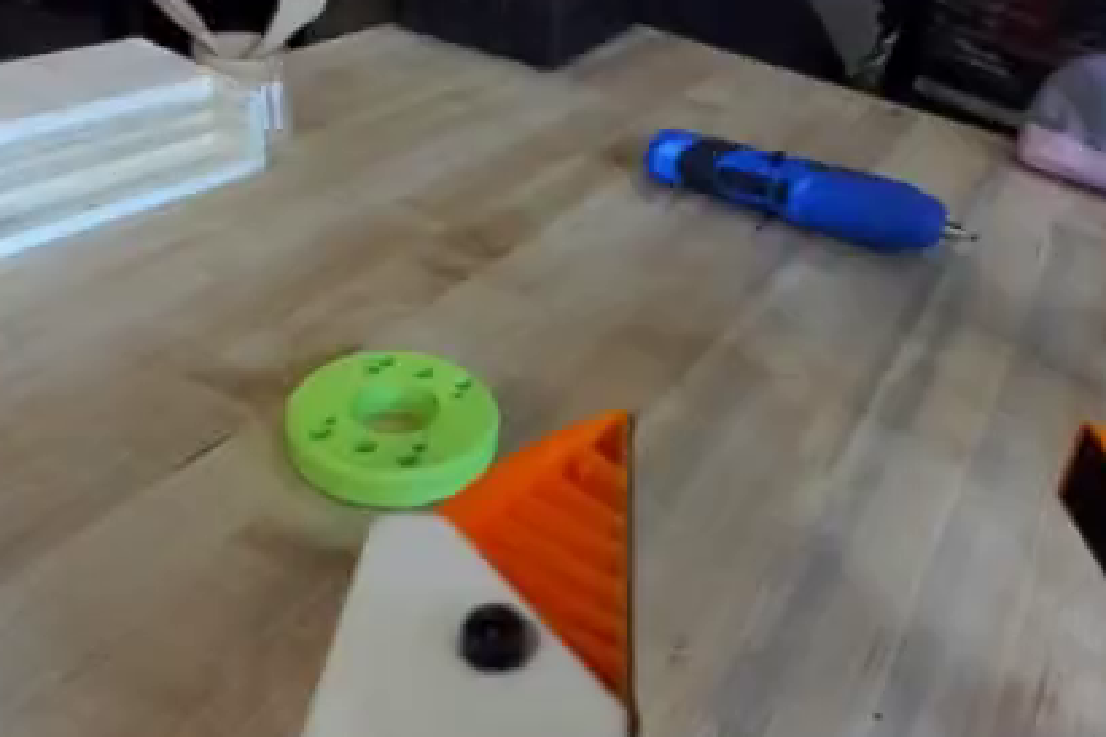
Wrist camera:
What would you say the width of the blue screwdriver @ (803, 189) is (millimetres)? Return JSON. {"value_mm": 43}
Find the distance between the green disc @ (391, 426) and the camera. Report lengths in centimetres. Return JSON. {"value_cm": 44}
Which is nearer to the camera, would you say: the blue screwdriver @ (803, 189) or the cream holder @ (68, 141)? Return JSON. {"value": "cream holder"}
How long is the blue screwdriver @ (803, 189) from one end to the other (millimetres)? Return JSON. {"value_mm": 250}
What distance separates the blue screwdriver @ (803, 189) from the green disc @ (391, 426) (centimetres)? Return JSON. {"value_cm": 35}
